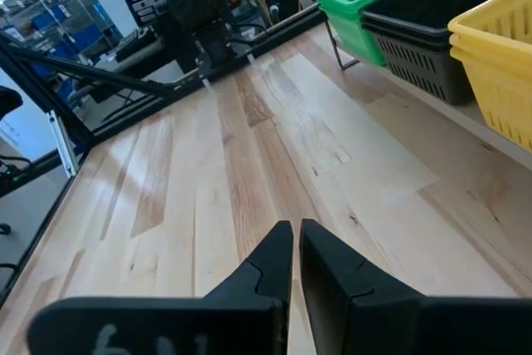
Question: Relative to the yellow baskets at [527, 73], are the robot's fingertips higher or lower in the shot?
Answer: lower

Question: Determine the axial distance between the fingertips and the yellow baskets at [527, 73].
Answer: roughly 1.7in

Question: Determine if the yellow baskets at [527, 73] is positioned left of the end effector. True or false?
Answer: false

